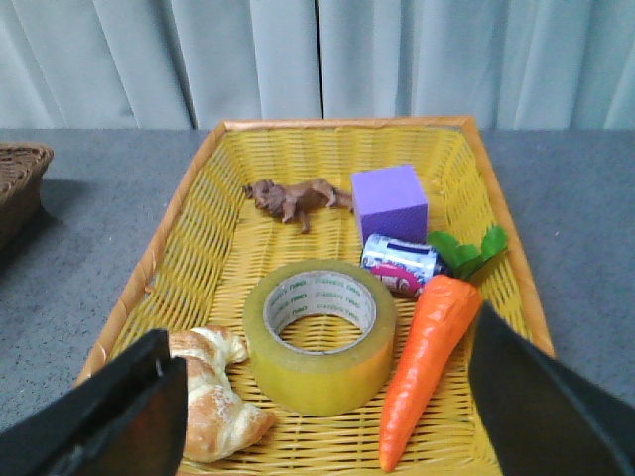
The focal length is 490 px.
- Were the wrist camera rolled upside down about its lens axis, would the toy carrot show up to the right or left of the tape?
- left
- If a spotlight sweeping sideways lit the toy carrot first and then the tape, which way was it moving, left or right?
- left
